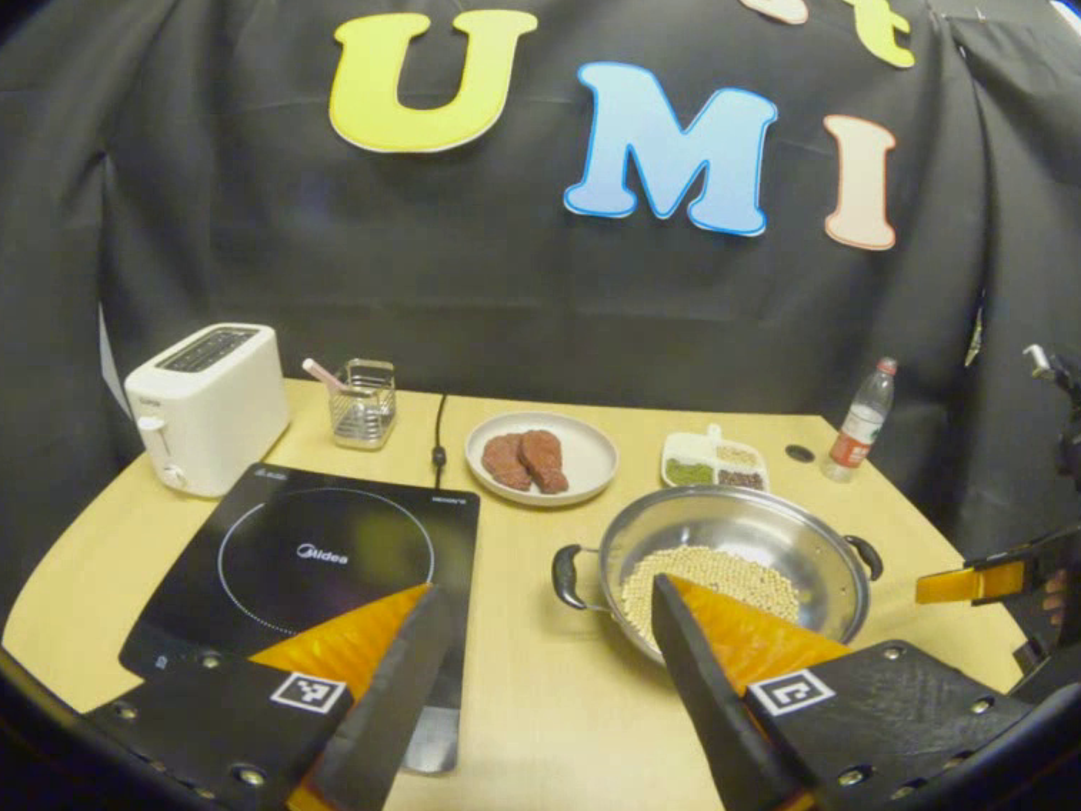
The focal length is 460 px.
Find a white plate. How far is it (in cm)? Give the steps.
Pixel: (587, 449)
Edge pixels: (467, 459), (617, 459)
Size in pixels = 617 - 467 = 150 px
True size ≈ 21.0 cm
Distance = focal length * true size / size in pixels = 460 * 21.0 / 150 = 64.4 cm
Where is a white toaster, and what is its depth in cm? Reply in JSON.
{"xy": [206, 394], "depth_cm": 40.4}
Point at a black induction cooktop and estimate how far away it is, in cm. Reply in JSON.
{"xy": [314, 541], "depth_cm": 36.4}
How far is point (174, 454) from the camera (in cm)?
39.6
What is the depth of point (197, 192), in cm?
60.1
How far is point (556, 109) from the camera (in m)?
0.62
